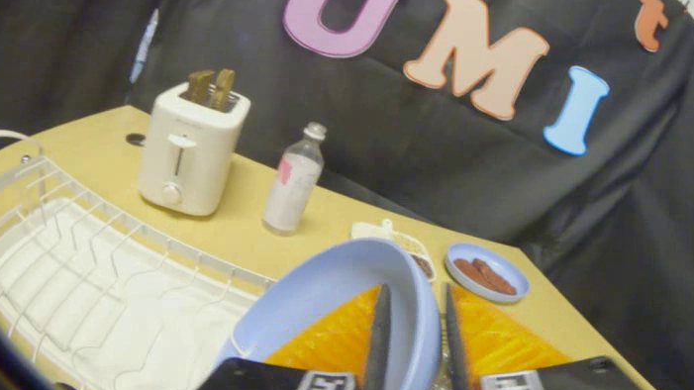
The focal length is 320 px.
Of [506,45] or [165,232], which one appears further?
[506,45]

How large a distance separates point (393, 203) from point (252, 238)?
1.596 ft

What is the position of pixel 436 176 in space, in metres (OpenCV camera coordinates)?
(0.240, -0.056, 0.854)

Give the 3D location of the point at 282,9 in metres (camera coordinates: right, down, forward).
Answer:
(-0.195, -0.528, 0.692)

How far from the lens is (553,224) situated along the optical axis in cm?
89.5

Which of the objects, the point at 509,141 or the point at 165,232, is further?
the point at 509,141

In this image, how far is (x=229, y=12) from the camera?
2.271 ft

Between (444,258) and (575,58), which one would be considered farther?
(575,58)

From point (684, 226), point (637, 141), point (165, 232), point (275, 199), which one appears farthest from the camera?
point (637, 141)

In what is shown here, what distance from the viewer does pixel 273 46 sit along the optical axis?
2.403 ft

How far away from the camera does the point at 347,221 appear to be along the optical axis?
650 mm

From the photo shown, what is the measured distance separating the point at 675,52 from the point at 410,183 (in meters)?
1.277

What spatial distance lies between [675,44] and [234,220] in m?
1.638

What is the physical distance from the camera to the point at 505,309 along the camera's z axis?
50.9 centimetres

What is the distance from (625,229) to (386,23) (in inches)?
43.04

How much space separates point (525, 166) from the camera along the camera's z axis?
2.721ft

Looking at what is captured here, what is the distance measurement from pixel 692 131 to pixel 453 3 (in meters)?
1.025

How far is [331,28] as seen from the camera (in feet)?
2.340

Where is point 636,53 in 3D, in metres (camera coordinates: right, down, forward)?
(0.983, -0.553, 0.678)

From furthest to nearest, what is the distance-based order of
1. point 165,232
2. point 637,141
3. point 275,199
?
point 637,141 → point 275,199 → point 165,232

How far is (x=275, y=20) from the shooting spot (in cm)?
70.4

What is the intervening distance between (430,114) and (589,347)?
0.739 m

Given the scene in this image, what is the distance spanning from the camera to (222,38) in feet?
2.366
